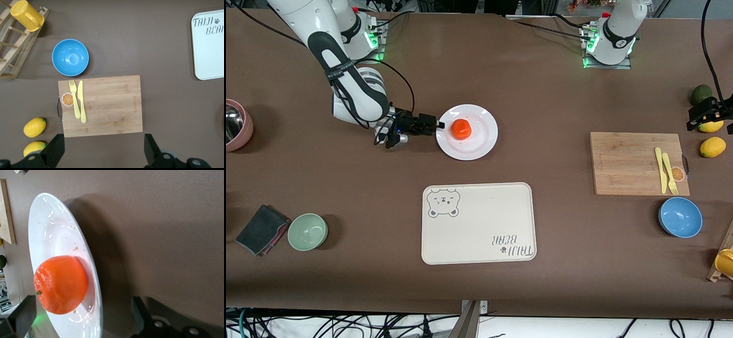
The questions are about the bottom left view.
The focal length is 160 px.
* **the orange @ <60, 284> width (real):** 6cm
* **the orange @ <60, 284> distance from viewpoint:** 18cm
